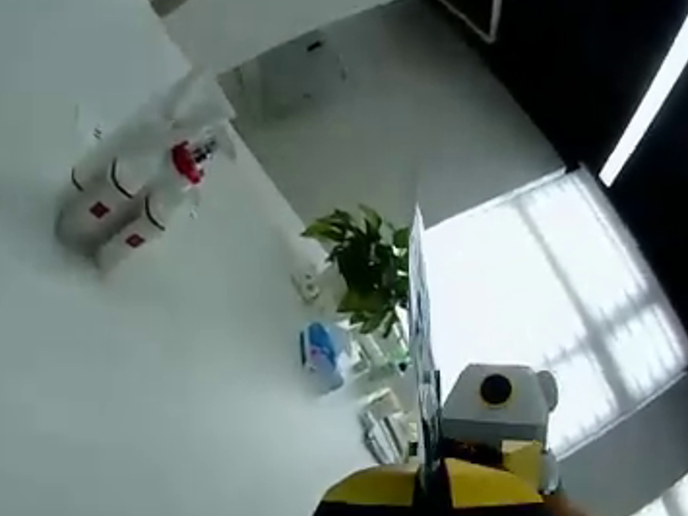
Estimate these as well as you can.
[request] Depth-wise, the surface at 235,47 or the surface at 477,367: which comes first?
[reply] The surface at 477,367.
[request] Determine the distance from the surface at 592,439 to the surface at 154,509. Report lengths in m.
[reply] 2.59 metres.
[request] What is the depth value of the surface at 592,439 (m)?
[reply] 2.01 metres.
